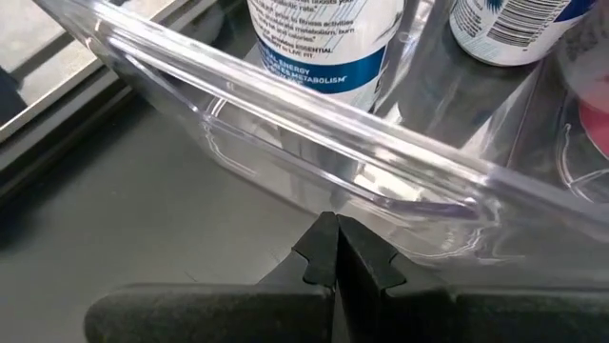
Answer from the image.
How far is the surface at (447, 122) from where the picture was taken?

Approximately 173 millimetres.

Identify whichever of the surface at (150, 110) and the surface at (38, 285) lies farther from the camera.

The surface at (150, 110).

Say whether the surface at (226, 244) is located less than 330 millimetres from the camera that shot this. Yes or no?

Yes.

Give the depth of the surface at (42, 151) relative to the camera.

Approximately 151 millimetres.

